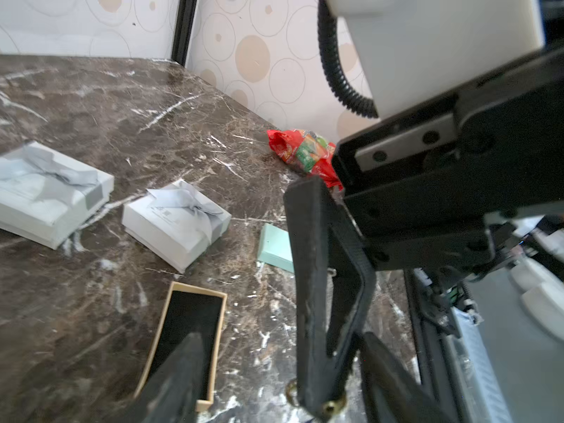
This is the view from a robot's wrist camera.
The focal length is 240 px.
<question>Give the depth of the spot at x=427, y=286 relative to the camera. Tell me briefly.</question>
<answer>Around 40.8 cm.</answer>
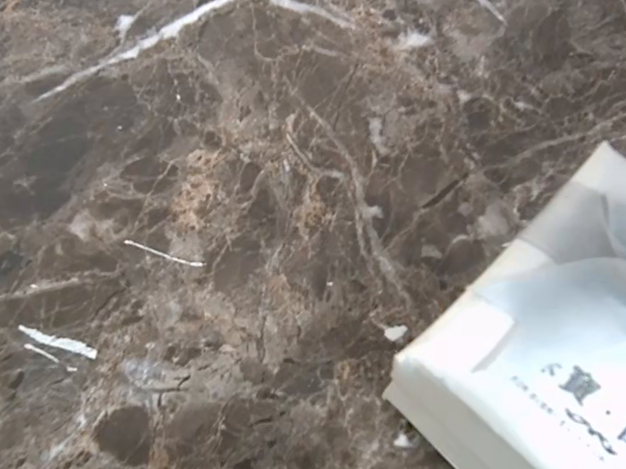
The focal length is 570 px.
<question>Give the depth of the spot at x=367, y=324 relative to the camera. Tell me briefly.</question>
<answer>Around 18.0 cm.</answer>
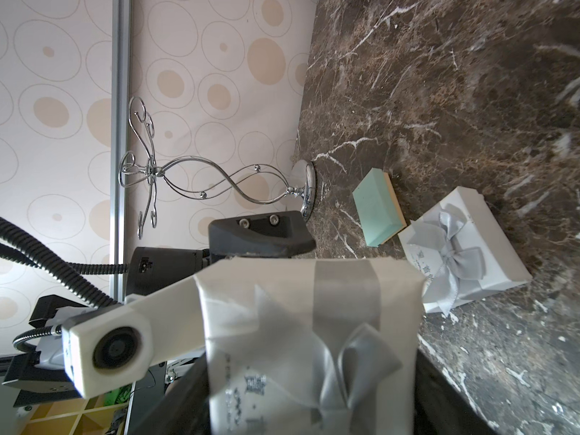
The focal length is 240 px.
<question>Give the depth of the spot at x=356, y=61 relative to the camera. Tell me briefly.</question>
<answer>Around 41.0 cm.</answer>
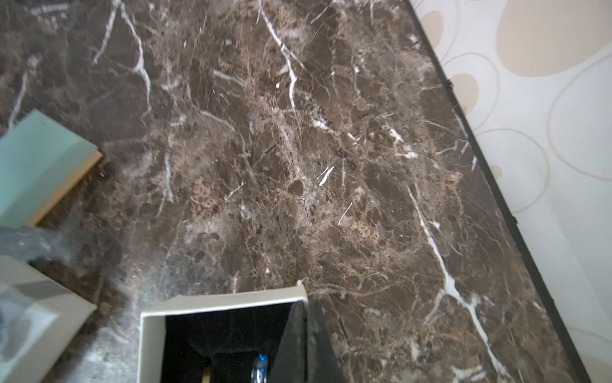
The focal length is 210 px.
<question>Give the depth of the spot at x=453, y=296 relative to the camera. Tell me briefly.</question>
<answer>Around 21.0 cm.</answer>
